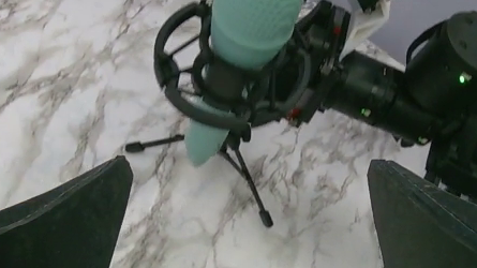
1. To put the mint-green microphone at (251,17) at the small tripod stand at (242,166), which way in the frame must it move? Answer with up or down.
down
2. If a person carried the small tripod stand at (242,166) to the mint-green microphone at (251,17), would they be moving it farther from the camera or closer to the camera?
closer
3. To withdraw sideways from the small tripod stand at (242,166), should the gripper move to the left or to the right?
right
